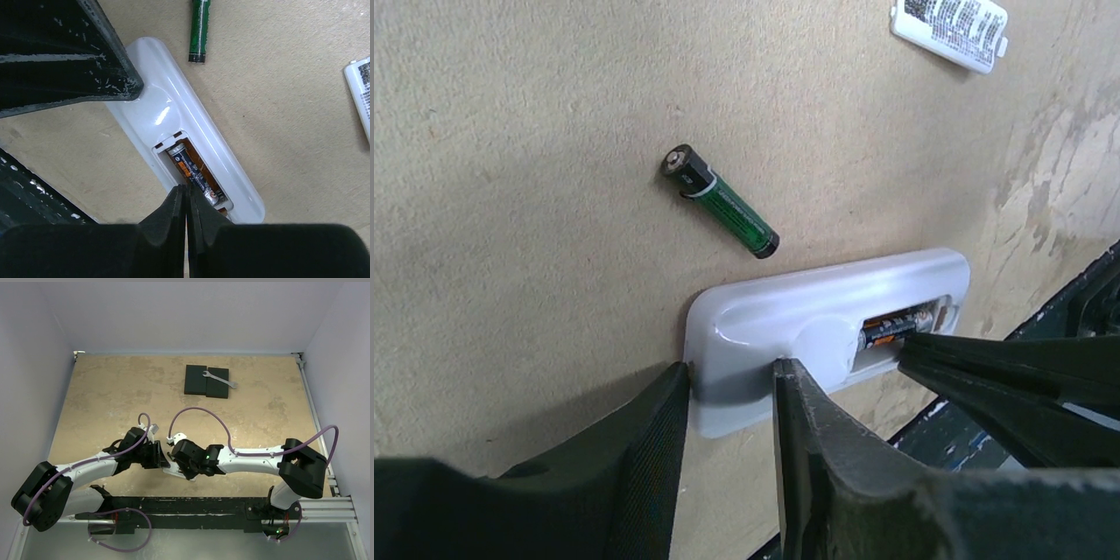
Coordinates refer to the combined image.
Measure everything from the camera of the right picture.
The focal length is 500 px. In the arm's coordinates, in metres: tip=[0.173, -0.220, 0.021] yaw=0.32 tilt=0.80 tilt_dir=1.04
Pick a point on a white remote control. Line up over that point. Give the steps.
White remote control: pixel (823, 308)
Where the gripper would land: (737, 366)
Error right in the picture: about 0.032 m
Error up in the picture: about 0.010 m
Picture right, in the arm's axes = (cos(yaw), sin(yaw)) = (cos(0.32), sin(0.32)) = (0.949, 0.315)
Picture up, in the arm's axes = (-sin(yaw), cos(yaw)) = (-0.315, 0.949)
Move = error right * picture right + error up * picture up = 0.032 * (0.949, 0.315) + 0.010 * (-0.315, 0.949) = (0.027, 0.020) m
Target = tip + move = (0.173, -0.220) + (0.027, 0.020) = (0.200, -0.200) m
Distance to move = sqrt(0.027^2 + 0.020^2) = 0.034 m
Lined up before moving (within 0.02 m)? 0.034 >= 0.02, so no
